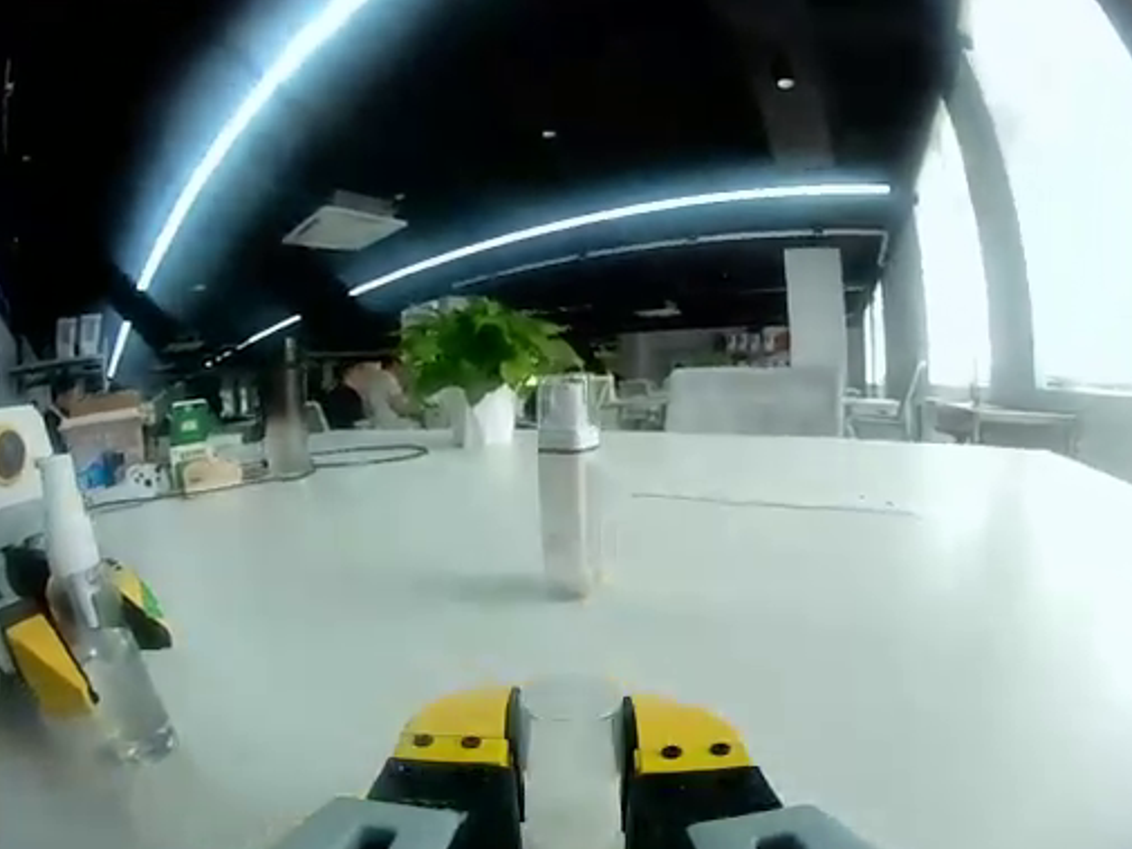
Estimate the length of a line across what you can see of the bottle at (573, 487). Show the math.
Actual span ≈ 3.2 cm
Endpoints: (539, 487), (599, 487)
Span in pixels = 599 - 539 = 60 px
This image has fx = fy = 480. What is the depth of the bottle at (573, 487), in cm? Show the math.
Distance = focal length * actual span / span in pixels = 480 * 3.2 / 60 = 25.6 cm
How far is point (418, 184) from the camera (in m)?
3.122
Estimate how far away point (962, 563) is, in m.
0.241
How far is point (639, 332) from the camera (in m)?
5.570
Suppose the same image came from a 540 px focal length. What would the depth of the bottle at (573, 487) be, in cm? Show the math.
Distance = focal length * actual span / span in pixels = 540 * 3.2 / 60 = 28.8 cm
